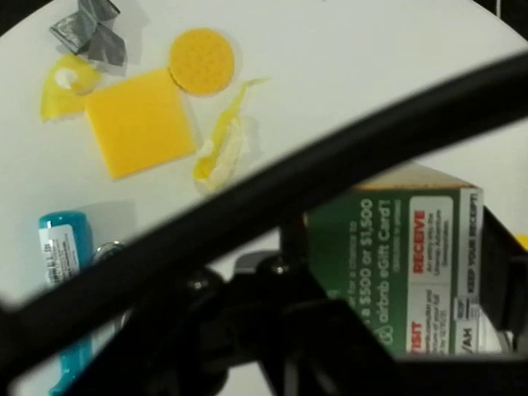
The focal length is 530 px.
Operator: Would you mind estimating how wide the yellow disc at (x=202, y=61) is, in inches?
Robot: 1.9
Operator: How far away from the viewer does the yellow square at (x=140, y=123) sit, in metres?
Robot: 0.379
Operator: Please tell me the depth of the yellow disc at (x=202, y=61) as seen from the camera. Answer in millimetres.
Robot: 383
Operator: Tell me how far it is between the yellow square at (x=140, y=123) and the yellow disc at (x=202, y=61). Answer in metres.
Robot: 0.063
